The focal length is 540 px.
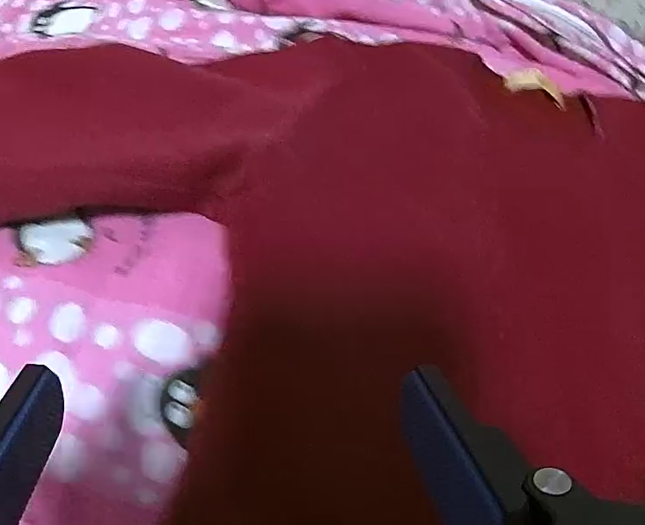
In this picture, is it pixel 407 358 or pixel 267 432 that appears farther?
pixel 407 358

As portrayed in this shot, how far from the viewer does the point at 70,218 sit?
0.206 meters

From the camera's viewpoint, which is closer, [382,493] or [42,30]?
[382,493]

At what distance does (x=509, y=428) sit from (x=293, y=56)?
0.232 m

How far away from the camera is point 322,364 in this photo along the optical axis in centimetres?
16.8

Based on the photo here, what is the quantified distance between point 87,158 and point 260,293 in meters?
0.095

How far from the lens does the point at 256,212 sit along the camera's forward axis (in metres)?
0.193

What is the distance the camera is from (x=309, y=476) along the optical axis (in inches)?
5.82

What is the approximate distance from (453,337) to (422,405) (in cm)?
8.2

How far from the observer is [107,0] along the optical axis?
13.97 inches

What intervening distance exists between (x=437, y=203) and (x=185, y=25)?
0.763ft

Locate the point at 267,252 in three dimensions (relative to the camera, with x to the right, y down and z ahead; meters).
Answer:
(-0.018, -0.003, 0.183)

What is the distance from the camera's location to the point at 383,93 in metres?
0.284

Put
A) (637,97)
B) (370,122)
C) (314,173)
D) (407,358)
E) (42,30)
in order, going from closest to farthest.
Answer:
(407,358), (314,173), (370,122), (42,30), (637,97)

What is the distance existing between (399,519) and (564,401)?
0.259ft

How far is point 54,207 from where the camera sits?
0.646 feet

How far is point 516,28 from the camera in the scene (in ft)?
1.188

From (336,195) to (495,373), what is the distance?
0.091m

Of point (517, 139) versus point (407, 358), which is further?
point (517, 139)

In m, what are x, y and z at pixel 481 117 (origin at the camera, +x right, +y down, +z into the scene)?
(0.097, -0.083, 0.304)

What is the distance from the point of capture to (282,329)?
171 mm

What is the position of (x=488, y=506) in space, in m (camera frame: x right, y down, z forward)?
(0.027, 0.038, 0.077)

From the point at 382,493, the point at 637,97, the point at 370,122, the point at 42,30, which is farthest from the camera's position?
the point at 637,97
